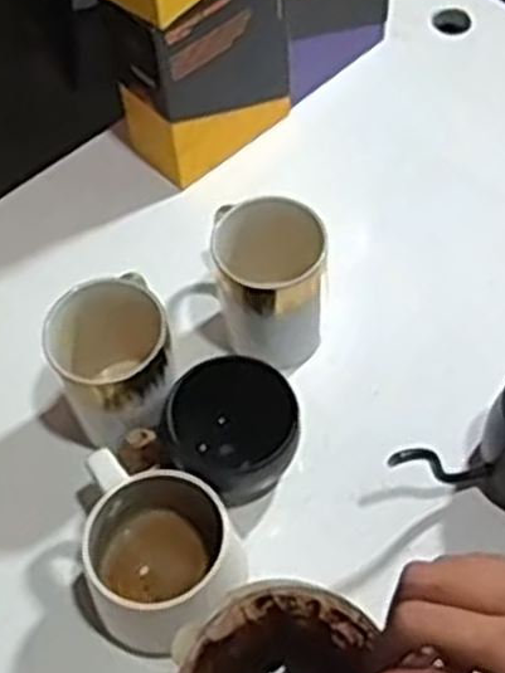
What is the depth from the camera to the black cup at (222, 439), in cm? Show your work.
Opposite edges: (230, 354), (230, 507)
Actual size across the view: about 9.5 cm
Apparent size = 507 - 354 = 153 px
Focal length: about 990 px
Distance = focal length * actual size / apparent size = 990 * 9.5 / 153 = 61.5 cm
